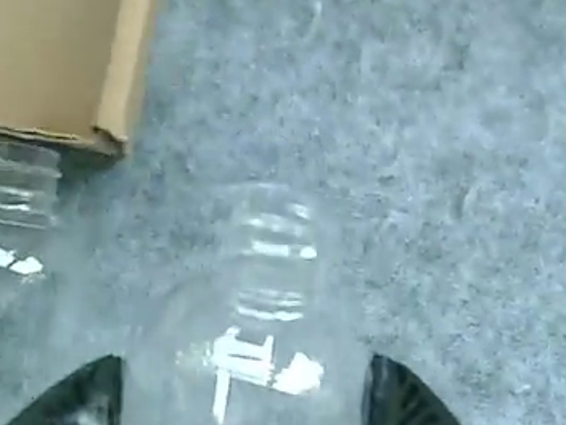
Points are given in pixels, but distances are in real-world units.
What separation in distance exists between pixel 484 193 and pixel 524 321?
0.04 metres

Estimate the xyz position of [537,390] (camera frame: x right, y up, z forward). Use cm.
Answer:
(7.0, -4.9, 20.5)

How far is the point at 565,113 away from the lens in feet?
0.68

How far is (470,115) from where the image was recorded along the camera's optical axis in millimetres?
205

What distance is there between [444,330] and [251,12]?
10.2 cm

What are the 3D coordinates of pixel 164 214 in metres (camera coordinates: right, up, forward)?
(-0.032, -0.001, 0.196)

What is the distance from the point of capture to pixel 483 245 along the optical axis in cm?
20.4

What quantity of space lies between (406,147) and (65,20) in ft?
0.32

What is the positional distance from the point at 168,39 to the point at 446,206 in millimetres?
89

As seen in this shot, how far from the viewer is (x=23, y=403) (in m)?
0.19

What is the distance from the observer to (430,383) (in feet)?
0.66

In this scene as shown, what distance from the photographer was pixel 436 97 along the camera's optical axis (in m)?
0.20

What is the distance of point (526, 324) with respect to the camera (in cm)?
20.5

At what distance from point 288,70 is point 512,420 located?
0.376 feet

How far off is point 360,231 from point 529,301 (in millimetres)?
51

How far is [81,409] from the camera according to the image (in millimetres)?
105

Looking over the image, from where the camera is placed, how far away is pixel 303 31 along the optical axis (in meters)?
0.20

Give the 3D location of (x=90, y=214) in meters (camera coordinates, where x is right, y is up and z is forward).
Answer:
(-0.052, -0.001, 0.194)
